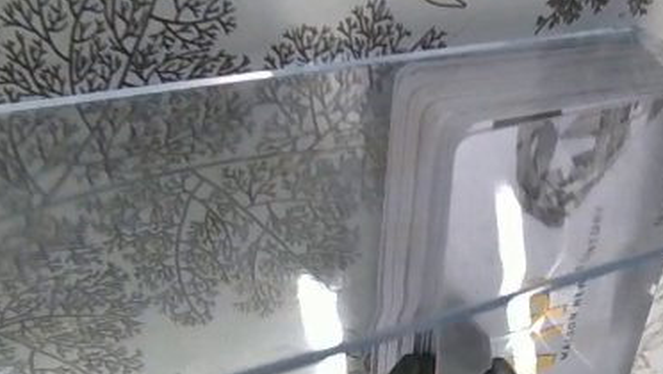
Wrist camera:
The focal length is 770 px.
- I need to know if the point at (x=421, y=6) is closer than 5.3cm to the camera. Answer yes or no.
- no
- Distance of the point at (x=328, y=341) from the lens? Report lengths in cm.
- Its depth is about 16.4cm.
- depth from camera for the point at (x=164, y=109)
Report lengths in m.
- Somewhere near 0.124m.
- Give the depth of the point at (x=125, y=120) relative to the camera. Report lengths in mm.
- It's about 123mm away.
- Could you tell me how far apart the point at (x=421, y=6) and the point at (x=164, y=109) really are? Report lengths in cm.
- About 4.5cm, straight-line.
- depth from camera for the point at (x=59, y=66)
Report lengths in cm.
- 11.7cm, roughly.
